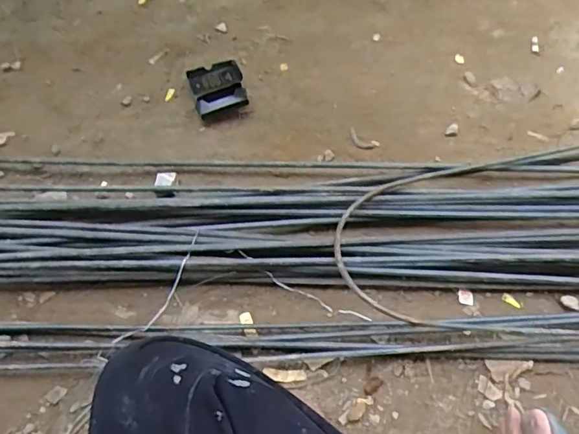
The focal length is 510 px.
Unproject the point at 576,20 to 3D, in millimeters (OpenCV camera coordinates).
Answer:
(554, -379, 986)

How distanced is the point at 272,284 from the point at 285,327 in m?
0.062

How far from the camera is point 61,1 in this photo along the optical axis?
101.6 centimetres

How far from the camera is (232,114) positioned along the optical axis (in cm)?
88.2

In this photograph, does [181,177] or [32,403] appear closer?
[32,403]

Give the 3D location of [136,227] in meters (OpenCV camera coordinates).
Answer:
(-0.224, 0.015, 0.747)

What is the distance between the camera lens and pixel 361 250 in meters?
0.708

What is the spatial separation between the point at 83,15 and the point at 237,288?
65.8cm

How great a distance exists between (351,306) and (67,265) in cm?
40.2

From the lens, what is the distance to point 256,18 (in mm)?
1009

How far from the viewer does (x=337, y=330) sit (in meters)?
0.700

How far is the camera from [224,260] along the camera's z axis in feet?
2.362

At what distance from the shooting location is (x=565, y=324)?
2.207ft

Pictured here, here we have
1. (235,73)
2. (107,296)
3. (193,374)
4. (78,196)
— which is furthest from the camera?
(235,73)

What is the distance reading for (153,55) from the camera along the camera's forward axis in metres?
0.952

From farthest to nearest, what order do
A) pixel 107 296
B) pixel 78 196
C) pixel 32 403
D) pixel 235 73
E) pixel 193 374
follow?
pixel 235 73 > pixel 78 196 > pixel 107 296 > pixel 32 403 > pixel 193 374

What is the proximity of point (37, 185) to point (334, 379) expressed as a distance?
558mm

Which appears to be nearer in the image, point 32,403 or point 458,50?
point 32,403

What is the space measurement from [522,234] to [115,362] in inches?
22.82

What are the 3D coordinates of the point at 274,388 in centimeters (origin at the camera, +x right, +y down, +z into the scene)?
(-1.4, 16.6, 49.5)

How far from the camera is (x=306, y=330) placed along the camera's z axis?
0.704 metres

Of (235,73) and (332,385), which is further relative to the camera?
(235,73)

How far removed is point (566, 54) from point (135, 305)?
2.874 ft
